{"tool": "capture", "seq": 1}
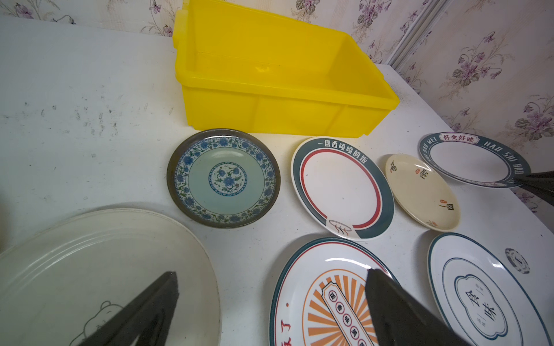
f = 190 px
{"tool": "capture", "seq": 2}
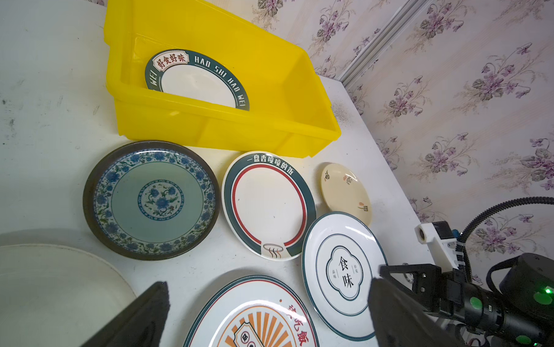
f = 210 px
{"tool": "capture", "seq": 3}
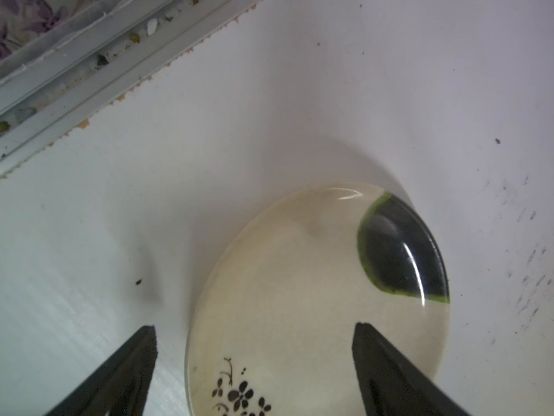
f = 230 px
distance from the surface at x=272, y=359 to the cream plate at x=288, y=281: 0.04 m
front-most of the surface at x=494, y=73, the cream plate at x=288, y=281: the cream plate at x=288, y=281
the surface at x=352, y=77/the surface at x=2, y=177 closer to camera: the surface at x=2, y=177
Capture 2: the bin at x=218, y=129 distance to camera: 0.29 m
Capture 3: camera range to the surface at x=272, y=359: 0.13 m
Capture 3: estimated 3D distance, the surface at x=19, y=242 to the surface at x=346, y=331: 0.17 m
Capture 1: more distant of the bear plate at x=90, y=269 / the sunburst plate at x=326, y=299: the sunburst plate
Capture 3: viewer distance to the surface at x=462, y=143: 0.17 m
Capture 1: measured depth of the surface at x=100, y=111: 0.29 m
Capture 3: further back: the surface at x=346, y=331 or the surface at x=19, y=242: the surface at x=346, y=331
